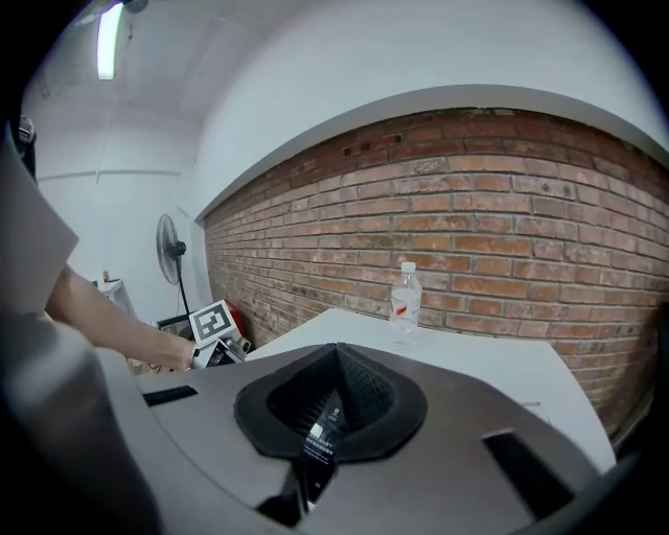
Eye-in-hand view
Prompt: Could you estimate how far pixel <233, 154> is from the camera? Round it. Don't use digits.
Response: eighty centimetres

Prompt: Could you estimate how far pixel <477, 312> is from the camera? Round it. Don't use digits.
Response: thirty-six centimetres

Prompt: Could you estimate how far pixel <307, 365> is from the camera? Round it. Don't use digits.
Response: eight centimetres

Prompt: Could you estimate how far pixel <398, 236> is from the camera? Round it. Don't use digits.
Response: forty-eight centimetres

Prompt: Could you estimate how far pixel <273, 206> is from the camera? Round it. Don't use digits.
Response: eighty-three centimetres

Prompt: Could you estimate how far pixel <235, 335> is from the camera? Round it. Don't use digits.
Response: twenty-one centimetres

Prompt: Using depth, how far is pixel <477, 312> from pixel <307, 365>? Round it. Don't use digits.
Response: fifty-two centimetres

